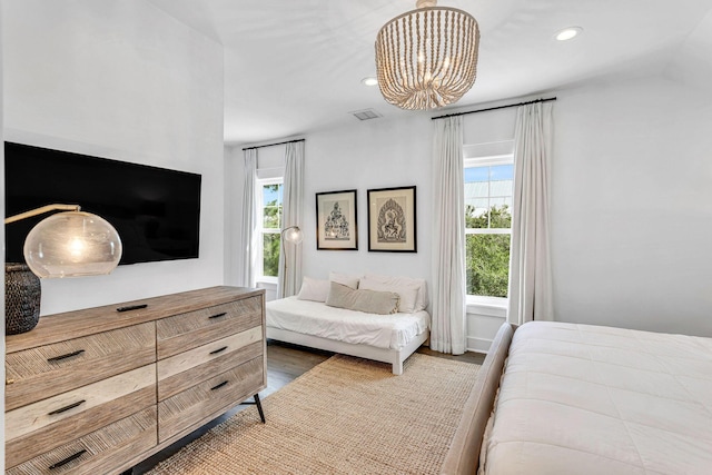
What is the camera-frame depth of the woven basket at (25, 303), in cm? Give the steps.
Edge pixels: (22, 263), (22, 333)
True span across the line of sight ≈ 29.5 cm
Span in pixels = 333 - 263 = 70 px
Focal length ≈ 340 px
Depth = focal length · true span / span in pixels = 340 · 29.5 / 70 = 143.3 cm
